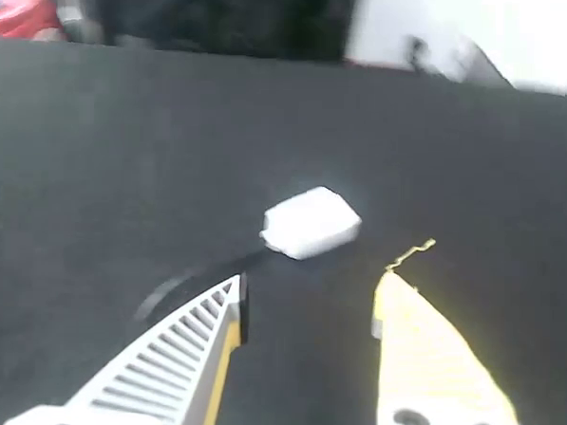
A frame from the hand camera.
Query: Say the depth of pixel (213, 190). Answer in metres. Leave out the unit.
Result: 0.313
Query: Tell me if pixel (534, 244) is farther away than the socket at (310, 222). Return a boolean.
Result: true
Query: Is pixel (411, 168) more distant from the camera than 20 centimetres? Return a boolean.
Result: true
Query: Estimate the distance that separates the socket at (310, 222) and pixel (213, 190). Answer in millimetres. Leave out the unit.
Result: 79
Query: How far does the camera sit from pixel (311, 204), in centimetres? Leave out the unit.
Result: 29.3
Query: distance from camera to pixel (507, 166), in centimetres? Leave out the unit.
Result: 38.1
